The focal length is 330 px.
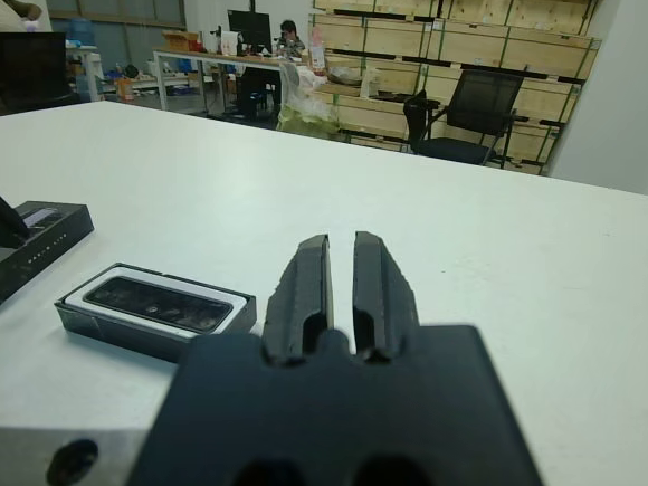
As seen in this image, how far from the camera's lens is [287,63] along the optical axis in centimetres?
244.2

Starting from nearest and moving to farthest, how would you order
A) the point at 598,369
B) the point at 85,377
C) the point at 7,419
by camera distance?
the point at 7,419 → the point at 85,377 → the point at 598,369

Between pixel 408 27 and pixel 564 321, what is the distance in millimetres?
2863

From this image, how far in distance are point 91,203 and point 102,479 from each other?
30.7 centimetres

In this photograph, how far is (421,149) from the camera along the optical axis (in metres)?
2.234

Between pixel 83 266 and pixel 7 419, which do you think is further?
pixel 83 266

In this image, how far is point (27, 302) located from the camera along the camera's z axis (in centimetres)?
23.1

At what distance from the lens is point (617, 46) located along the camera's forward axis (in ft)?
5.908

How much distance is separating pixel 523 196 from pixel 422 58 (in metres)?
2.448

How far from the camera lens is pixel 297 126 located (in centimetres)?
245.5

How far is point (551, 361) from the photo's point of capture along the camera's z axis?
211 millimetres

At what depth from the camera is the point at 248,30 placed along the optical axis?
358.0 cm

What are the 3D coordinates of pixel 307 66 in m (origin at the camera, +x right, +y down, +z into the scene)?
(-0.136, -1.520, 2.927)

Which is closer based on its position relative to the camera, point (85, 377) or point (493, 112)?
point (85, 377)

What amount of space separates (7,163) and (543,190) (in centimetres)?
77.0

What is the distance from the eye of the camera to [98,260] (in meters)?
0.277

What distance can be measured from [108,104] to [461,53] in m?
2.340

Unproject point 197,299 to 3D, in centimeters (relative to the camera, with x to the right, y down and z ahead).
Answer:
(-7.9, 3.6, 21.1)

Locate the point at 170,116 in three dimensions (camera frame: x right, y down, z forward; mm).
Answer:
(-332, -273, 748)

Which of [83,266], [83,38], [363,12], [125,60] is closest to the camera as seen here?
[83,266]

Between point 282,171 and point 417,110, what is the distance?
1979mm

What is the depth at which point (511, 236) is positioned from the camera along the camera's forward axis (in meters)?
0.367

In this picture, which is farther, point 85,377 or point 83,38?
point 83,38
